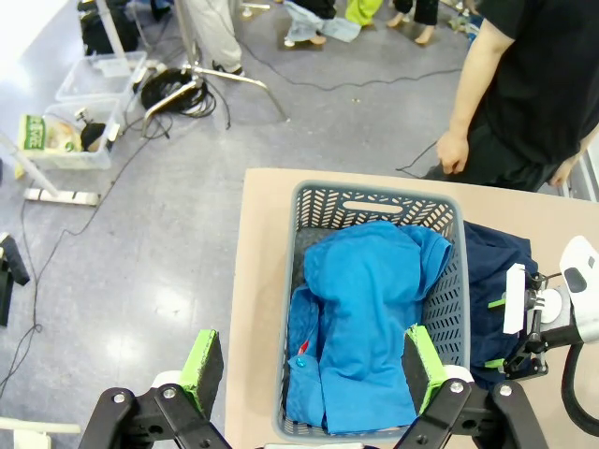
Q1. Where along the depth axis is the surface at [369, 154], counting from the camera, in m?
A1. 1.615 metres

Q2. Between the surface at [429, 135] and the surface at [103, 369], what's closest to the camera?
A2. the surface at [103, 369]

Q3. Of the surface at [511, 59] and the surface at [496, 302], which lies nearer to the camera?
A3. the surface at [496, 302]

Q4. distance from camera to the surface at [412, 208], in m?
A4. 0.449 metres

